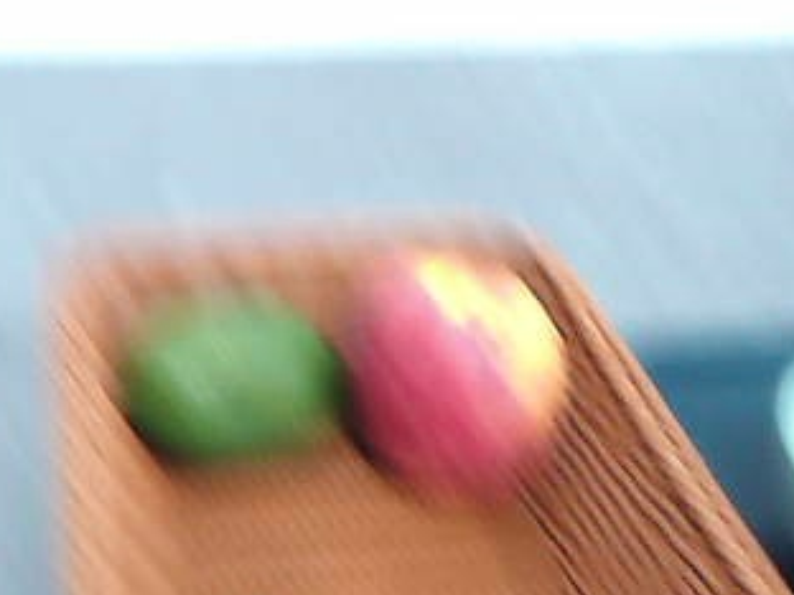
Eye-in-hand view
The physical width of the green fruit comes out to 7.6 centimetres.
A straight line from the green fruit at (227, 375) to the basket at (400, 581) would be 9.0 centimetres long.
